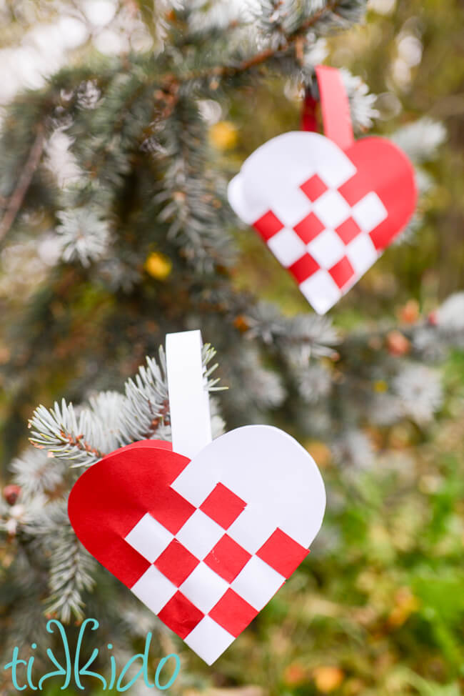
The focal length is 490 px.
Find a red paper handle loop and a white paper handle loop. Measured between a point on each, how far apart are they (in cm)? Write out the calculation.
Red paper handle loop: at (330, 108), depth ≈ 27.8 cm
White paper handle loop: at (187, 394), depth ≈ 20.5 cm
Difference across the image ≈ 17.2 cm
Depth difference = 27.8 - 20.5 = 7.3 cm
Total distance = √(difference across the image² + depth difference²) = √(17.2² + 7.3²) = 18.7 cm
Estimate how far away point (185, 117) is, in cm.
30.9
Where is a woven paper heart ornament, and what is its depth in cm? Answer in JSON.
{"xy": [200, 514], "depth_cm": 21.3}
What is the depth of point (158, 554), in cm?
21.7
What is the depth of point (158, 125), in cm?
31.2
